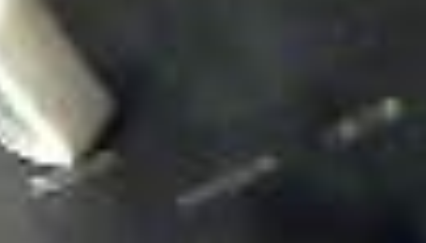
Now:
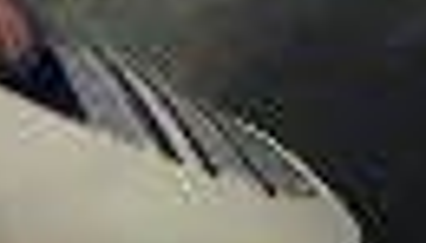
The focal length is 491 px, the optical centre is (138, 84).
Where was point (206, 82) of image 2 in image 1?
out of view
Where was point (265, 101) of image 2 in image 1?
hidden
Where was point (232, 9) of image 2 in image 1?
out of view
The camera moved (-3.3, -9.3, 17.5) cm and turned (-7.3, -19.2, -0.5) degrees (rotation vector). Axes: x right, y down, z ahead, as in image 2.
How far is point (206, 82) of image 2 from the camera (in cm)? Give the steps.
Same point in image 1: out of view, so can't triangulate
Depth: about 20.0 cm
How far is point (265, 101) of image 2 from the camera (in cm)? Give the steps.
Same point in image 1: hidden, so can't triangulate
Depth: about 18.1 cm
